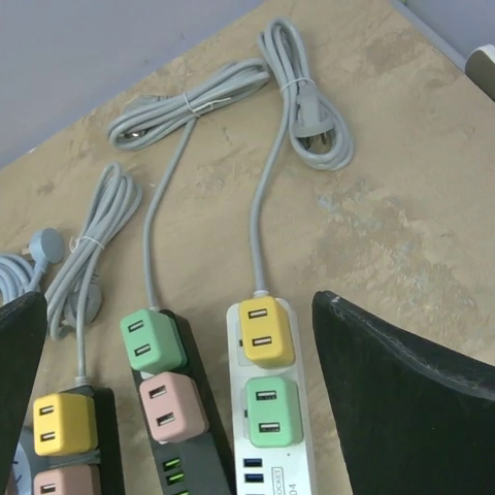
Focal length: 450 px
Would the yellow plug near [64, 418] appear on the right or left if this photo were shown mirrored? right
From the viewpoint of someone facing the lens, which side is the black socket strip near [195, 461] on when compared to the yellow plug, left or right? left
